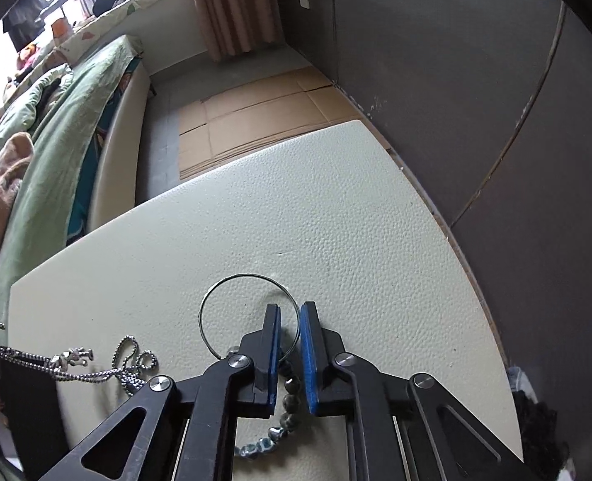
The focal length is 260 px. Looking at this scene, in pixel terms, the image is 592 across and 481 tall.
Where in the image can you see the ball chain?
(80, 377)

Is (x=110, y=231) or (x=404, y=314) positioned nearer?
(x=404, y=314)

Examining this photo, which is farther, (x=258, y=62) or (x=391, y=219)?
(x=258, y=62)

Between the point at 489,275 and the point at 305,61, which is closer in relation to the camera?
the point at 489,275

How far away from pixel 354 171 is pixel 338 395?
0.435 ft

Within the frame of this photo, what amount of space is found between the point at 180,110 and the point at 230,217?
1.134 meters

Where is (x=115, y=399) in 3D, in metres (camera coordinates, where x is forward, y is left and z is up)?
(0.111, 0.117, -0.103)

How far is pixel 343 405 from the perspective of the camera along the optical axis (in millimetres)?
66

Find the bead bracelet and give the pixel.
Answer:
(290, 393)

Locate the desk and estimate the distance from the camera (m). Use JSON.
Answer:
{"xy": [326, 231], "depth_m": 0.144}

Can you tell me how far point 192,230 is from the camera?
0.515 ft

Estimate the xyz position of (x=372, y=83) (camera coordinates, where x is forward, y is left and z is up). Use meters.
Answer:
(0.671, -0.244, 0.493)

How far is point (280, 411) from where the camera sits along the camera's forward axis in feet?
0.347

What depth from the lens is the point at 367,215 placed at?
0.474 feet

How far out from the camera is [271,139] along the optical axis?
2.657ft

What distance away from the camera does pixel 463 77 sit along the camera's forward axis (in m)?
0.342

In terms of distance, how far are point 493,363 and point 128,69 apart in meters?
1.324

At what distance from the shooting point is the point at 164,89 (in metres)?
1.136

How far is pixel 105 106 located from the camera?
547mm

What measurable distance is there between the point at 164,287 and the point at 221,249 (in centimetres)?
4.5
